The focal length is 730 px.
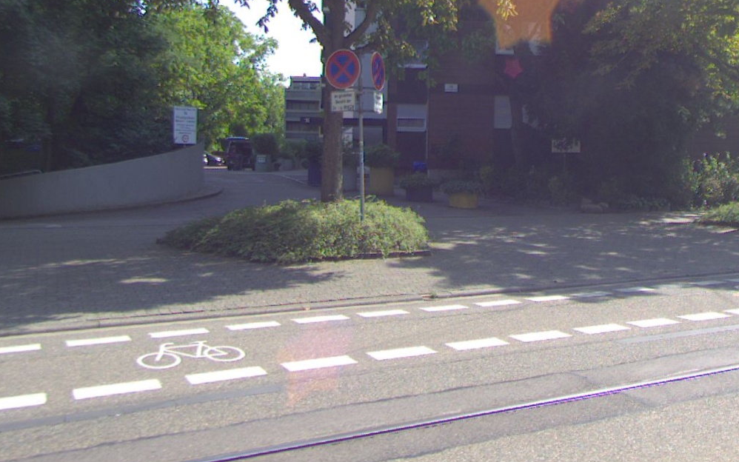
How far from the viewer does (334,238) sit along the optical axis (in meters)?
11.2

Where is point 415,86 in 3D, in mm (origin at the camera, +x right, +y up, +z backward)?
(2095, 6254, -32391)

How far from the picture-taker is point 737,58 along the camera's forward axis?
19.4 m

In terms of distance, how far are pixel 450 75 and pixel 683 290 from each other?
20029 millimetres

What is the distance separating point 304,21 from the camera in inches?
472

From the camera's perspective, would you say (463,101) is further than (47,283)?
Yes

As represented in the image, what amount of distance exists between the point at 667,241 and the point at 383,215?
5.48 metres

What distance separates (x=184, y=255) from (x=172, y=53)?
188 feet

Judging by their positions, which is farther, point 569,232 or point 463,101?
point 463,101

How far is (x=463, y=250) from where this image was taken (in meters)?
11.6

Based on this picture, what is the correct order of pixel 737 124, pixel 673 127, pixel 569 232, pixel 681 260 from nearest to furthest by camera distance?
pixel 681 260
pixel 569 232
pixel 673 127
pixel 737 124

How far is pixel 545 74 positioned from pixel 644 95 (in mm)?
2841

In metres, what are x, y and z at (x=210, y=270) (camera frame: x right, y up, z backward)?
(-2.00, -0.47, -9.72)

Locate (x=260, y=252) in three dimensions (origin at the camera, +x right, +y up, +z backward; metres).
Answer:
(-1.53, -0.28, -10.74)

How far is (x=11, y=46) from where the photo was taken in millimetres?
20067

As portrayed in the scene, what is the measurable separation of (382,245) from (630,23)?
9488mm

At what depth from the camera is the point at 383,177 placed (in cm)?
2572

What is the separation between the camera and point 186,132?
25229 millimetres

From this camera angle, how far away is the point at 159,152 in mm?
23798

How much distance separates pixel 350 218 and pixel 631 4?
33.9 feet

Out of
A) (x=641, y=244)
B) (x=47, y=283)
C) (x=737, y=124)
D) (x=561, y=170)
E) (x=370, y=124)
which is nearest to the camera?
(x=47, y=283)

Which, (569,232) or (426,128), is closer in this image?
(569,232)

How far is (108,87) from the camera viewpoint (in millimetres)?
25031
